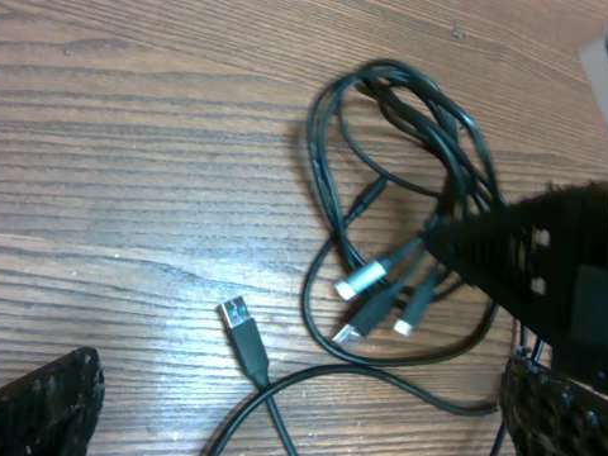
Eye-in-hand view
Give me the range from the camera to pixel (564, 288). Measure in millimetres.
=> 152 millimetres
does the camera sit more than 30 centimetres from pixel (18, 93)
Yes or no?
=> no
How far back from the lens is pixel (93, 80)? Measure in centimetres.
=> 21.9 centimetres
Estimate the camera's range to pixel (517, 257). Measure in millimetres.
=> 180 millimetres
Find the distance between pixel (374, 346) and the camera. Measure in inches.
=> 9.3 inches
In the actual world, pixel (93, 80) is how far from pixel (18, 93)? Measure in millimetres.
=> 35 millimetres
